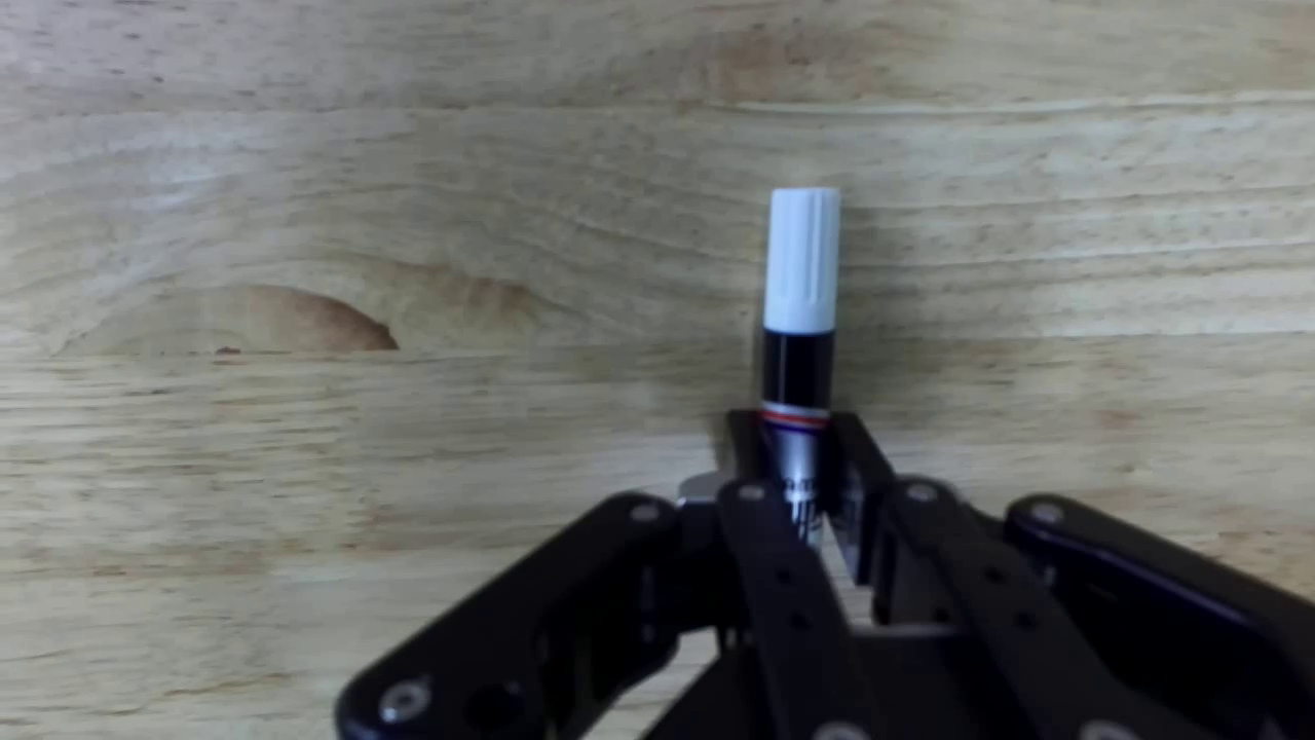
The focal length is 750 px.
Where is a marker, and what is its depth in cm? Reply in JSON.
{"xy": [805, 207], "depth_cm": 15.2}
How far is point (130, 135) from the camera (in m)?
0.154
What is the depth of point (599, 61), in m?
0.150
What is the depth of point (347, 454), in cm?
17.7
